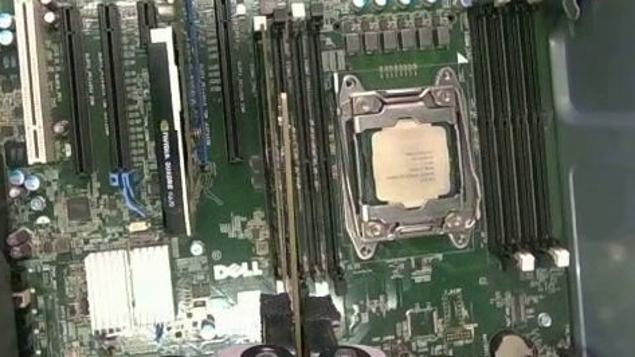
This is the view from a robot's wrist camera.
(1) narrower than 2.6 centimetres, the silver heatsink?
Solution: No.
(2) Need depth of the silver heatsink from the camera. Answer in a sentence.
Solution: It's about 27.9 centimetres away.
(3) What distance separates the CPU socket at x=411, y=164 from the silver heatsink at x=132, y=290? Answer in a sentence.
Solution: It comes to 16.5 centimetres.
